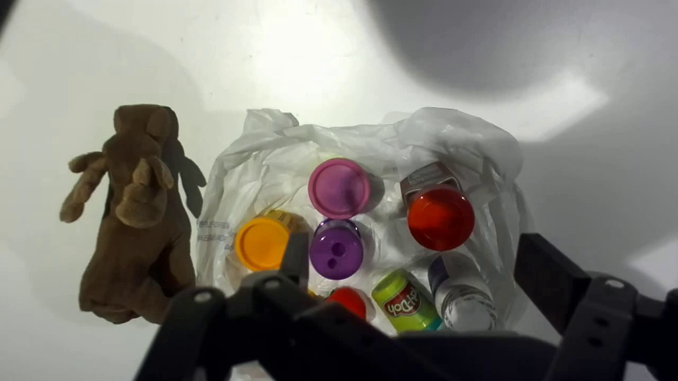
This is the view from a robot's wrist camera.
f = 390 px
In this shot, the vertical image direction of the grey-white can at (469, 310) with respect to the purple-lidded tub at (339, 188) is down.
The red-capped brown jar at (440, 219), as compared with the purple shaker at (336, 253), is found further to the right in the image.
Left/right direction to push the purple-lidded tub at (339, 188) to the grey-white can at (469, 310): right.
